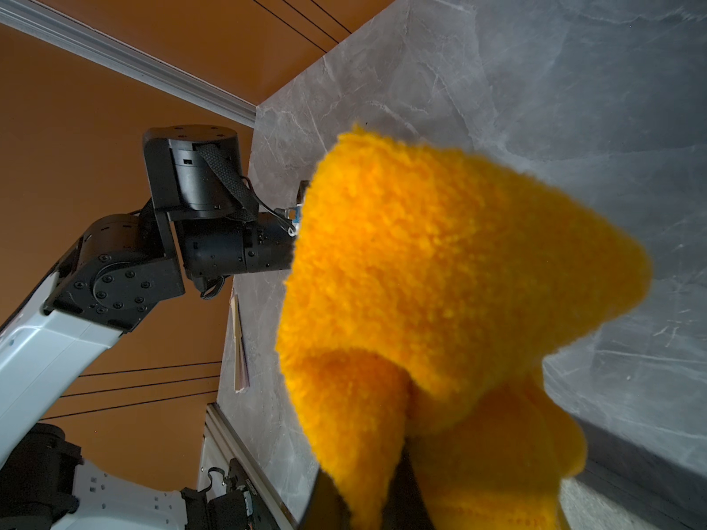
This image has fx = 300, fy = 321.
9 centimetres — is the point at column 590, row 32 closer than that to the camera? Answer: no
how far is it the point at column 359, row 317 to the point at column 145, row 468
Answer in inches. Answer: 37.1 inches
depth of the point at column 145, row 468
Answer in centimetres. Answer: 73.9 centimetres
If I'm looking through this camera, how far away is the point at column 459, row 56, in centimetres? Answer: 30.9 centimetres
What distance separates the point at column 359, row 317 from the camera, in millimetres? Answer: 63 millimetres
